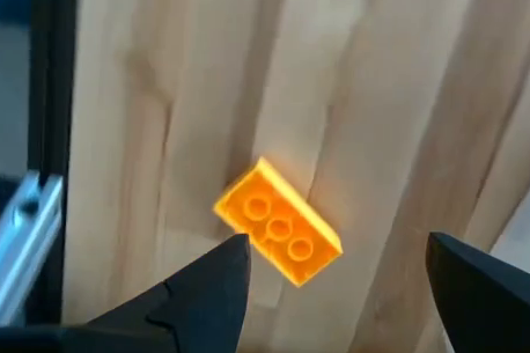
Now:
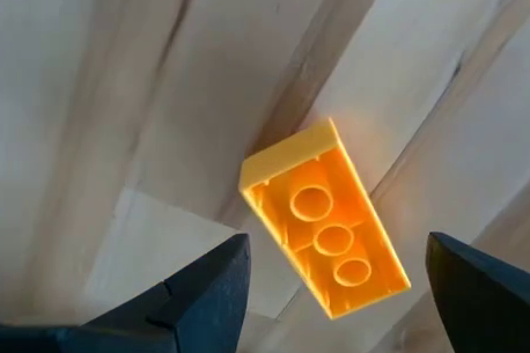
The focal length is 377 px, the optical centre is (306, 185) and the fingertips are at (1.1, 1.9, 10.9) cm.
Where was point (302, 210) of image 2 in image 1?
[252, 211]
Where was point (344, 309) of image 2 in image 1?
[305, 278]
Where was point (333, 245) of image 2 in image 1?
[281, 232]
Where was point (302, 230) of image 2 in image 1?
[260, 227]
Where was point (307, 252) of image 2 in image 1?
[269, 242]
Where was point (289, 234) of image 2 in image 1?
[254, 232]
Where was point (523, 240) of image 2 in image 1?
[432, 212]
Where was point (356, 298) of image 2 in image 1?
[310, 267]
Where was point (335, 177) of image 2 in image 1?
[267, 186]
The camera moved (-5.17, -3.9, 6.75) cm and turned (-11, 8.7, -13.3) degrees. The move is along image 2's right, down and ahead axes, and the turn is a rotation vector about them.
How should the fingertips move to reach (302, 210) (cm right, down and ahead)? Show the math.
Same point in image 1: (252, 211)
Lens distortion: small
With the camera's turn undone = (252, 211) rotated by (11, -8.7, 13.3) degrees = (195, 118)
Shift in x = 195 - 302 = -107 px
Pixels from centre = 195 - 306 = -111 px
Depth = (focal length * move right - pixels from centre * move ahead) / shift = (377 * (-5.17) - (-111) * 6.75) / (-107) = (-1949.09 - (-749.25)) / (-107) = -1199.84 / (-107) = 11.2 cm
Right of the camera = (x - centre x) * depth / focal length = (302 - 306) * 11.2 / 377 = -0.1 cm
Down from the camera = (y - centre y) * depth / focal length = (210 - 185) * 11.2 / 377 = 0.7 cm
From the fingertips = (right, down, depth) - fingertips = (-0.1, 0.7, 11.2) - (1.1, 1.9, 10.9) = (-1.2, -1.2, 0.3) cm
Between the fingers? maybe
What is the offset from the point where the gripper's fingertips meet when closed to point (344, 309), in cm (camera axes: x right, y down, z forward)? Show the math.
Same point in image 1: (305, 278)
Lens distortion: small
With the camera's turn undone = (305, 278) rotated by (11, -8.7, 13.3) degrees = (236, 196)
Shift in y = 196 - 309 = -113 px
Pixels from centre = 196 - 185 = 11 px
Depth = (focal length * move down - pixels from centre * move ahead) / shift = (377 * (-3.9) - 11 * 6.75) / (-113) = (-1470.3 - 74.25) / (-113) = -1544.55 / (-113) = 13.7 cm
Right of the camera = (x - centre x) * depth / focal length = (344 - 306) * 13.7 / 377 = 1.4 cm
Down from the camera = (y - centre y) * depth / focal length = (309 - 185) * 13.7 / 377 = 4.5 cm
From the fingertips = (right, down, depth) - fingertips = (1.4, 4.5, 13.7) - (1.1, 1.9, 10.9) = (0.3, 2.6, 2.8) cm
Between the fingers? no
